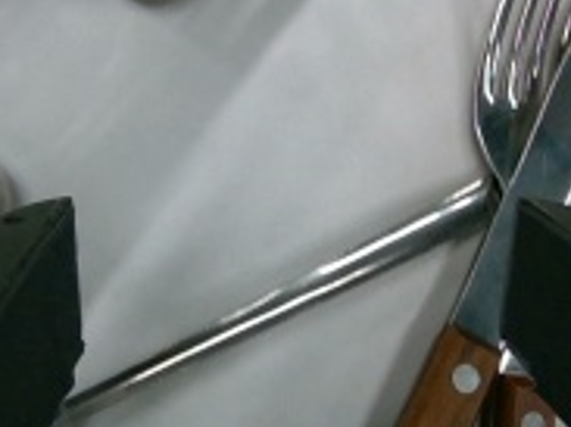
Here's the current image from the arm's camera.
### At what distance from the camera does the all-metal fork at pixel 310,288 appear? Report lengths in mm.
158 mm

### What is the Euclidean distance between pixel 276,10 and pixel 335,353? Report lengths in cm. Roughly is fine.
8 cm

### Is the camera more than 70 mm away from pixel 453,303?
yes

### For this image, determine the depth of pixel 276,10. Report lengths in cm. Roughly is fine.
16 cm

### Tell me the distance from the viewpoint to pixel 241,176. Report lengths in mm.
159 mm

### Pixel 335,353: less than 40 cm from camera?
yes

